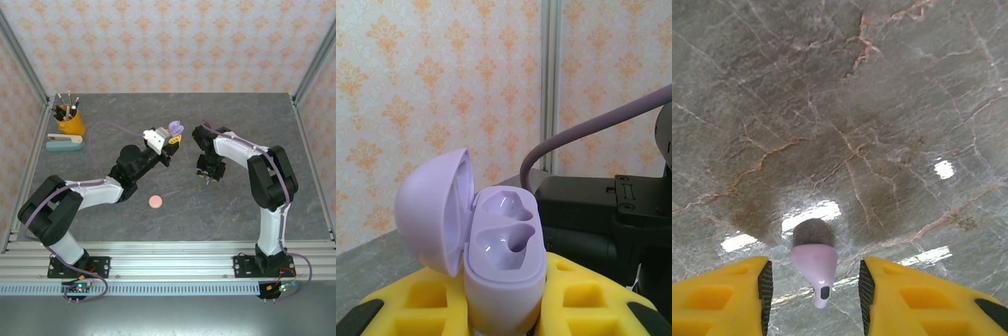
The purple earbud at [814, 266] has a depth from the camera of 3.7 in.
